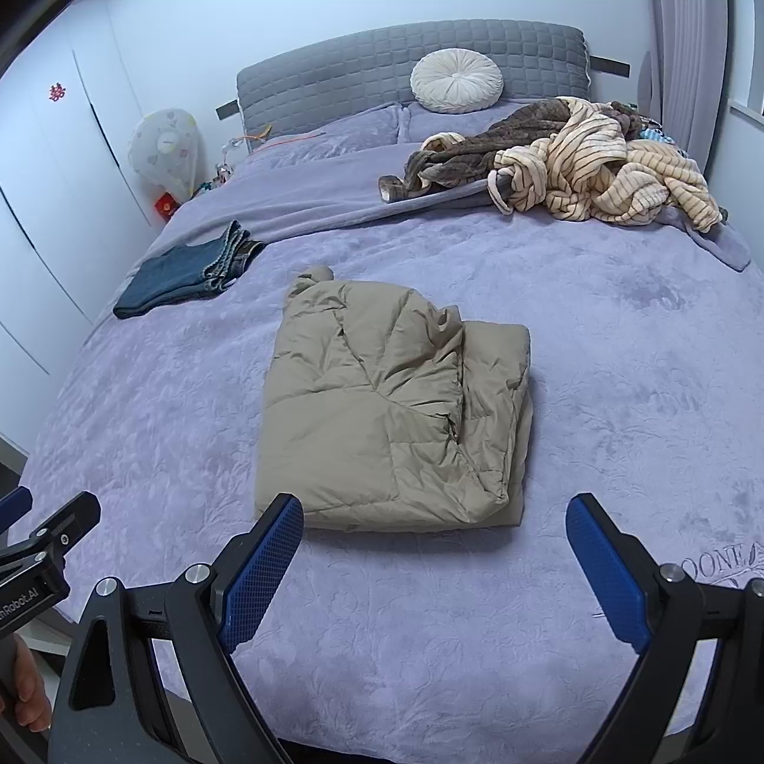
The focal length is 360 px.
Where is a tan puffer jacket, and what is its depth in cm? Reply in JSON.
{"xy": [398, 406], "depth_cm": 34.2}
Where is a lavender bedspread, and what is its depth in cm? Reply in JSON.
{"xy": [682, 401], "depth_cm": 40.8}
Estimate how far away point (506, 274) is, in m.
0.58
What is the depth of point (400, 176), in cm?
82.7
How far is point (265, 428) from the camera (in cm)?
36.2
